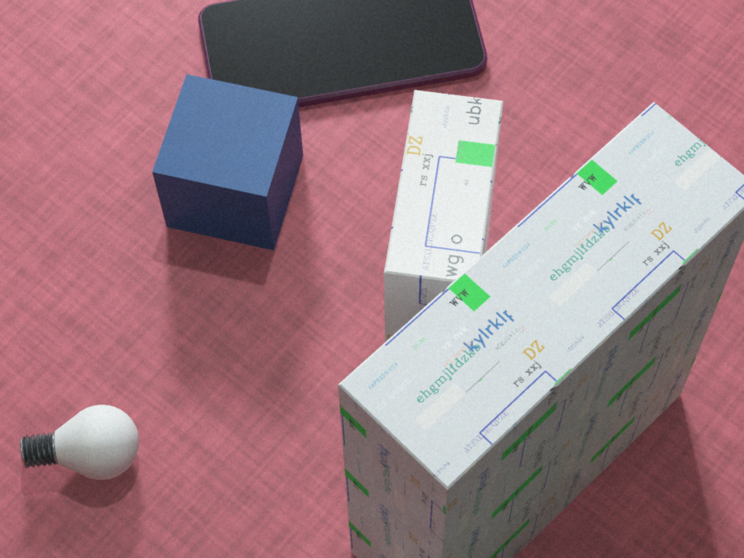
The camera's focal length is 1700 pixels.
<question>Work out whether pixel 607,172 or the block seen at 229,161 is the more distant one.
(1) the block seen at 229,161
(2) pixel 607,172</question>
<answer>1</answer>
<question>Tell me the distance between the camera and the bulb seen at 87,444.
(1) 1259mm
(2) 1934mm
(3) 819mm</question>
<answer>3</answer>
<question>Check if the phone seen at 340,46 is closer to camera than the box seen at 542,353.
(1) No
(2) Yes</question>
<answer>1</answer>
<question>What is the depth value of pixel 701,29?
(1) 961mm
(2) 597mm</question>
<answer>1</answer>
